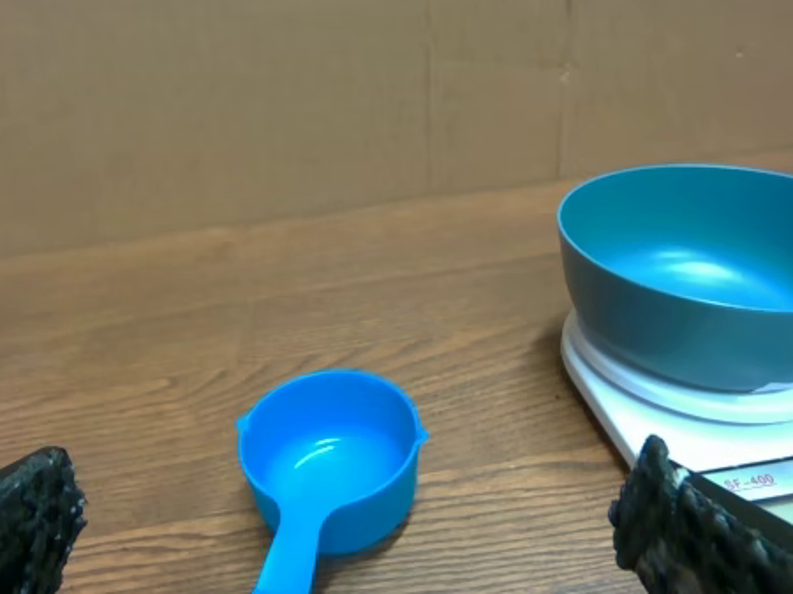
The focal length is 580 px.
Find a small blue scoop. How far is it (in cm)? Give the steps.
Position in the image: (332, 434)
Opposite edges: (324, 371), (344, 555)
Apparent span = sqrt((344 - 324)^2 + (555 - 371)^2) = 185 px
Actual span: about 9.3 cm
Distance from the camera = focal length * actual span / apparent span = 580 * 9.3 / 185 = 29.2 cm
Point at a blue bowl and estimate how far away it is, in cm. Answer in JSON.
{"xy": [742, 270], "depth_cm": 35.6}
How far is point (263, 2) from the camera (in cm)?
51.8
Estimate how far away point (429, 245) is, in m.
0.529
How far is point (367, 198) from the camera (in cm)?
62.3
